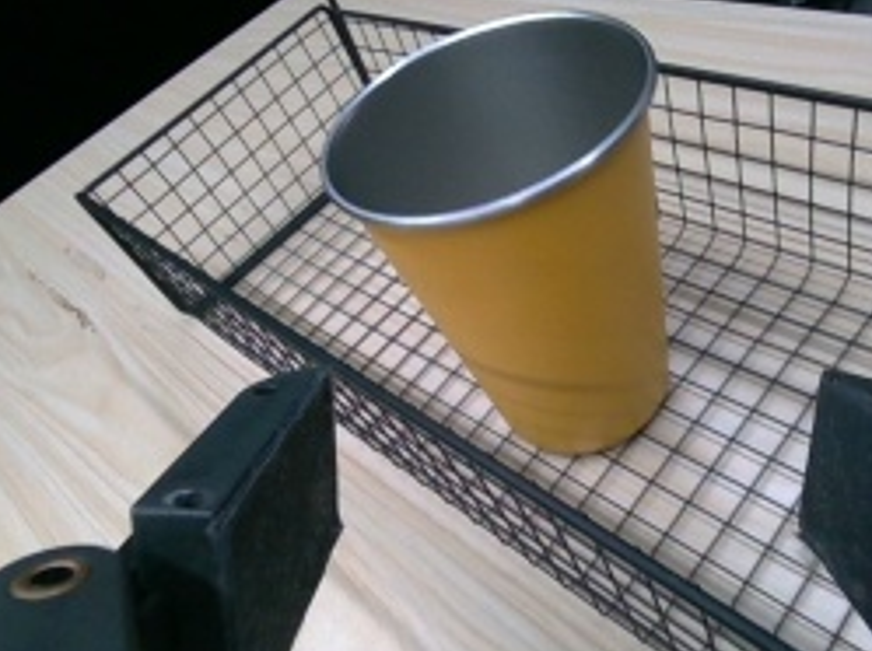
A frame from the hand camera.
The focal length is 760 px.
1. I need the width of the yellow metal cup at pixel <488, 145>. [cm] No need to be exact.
7 centimetres
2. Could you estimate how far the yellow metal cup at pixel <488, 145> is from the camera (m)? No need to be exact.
0.23 metres
